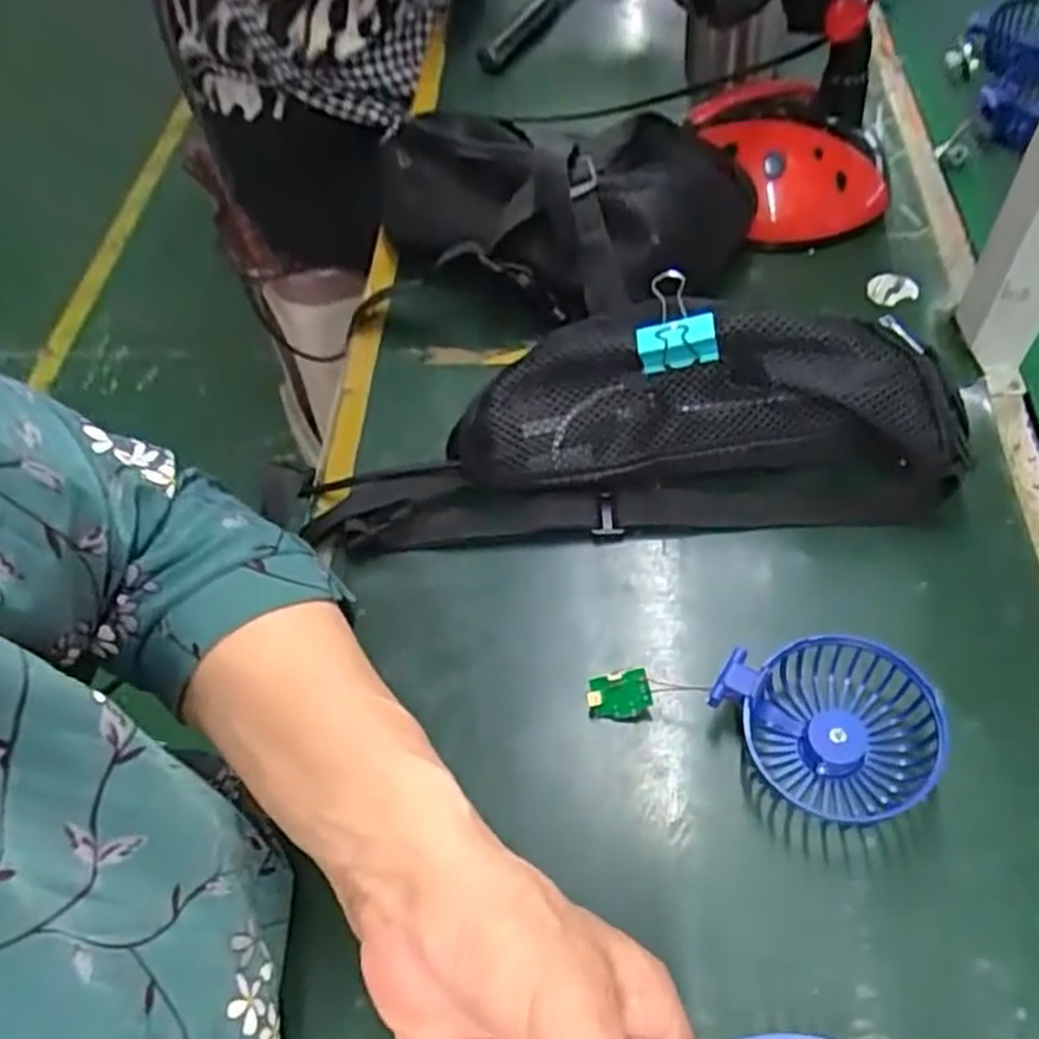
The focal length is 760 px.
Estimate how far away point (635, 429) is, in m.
0.377
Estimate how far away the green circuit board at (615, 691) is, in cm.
37.8
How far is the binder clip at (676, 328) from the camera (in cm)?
39.9
